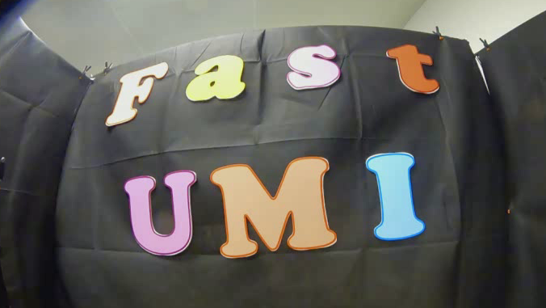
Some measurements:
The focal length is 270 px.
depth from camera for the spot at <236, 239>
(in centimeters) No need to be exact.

That's 74 cm.

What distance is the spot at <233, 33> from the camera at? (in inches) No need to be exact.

42 in, roughly.

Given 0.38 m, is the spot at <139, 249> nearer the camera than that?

no

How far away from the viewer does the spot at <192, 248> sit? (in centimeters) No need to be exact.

Around 75 cm.

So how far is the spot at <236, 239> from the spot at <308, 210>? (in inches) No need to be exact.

~9 in

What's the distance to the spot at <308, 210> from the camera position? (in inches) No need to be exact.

About 29 in from the camera.

